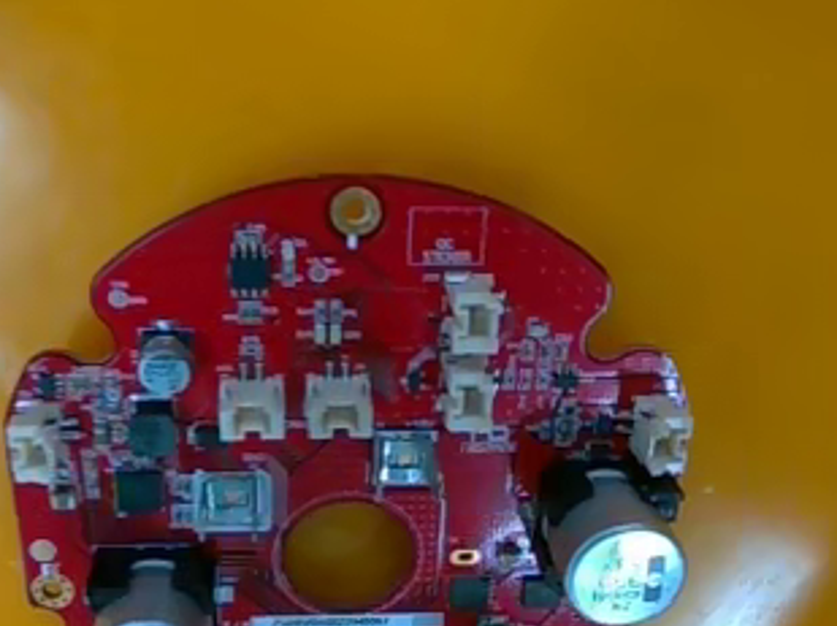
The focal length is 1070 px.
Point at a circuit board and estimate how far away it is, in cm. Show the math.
Position in the image: (440, 364)
Edges: (14, 503), (687, 422)
Apparent span = sqrt((687 - 14)**2 + (503 - 422)**2) = 678 px
Actual span ~ 9.0 cm
Distance = focal length * actual span / apparent span = 1070 * 9.0 / 678 = 14.2 cm
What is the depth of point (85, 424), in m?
0.14
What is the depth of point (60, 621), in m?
0.16
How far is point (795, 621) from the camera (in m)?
0.17
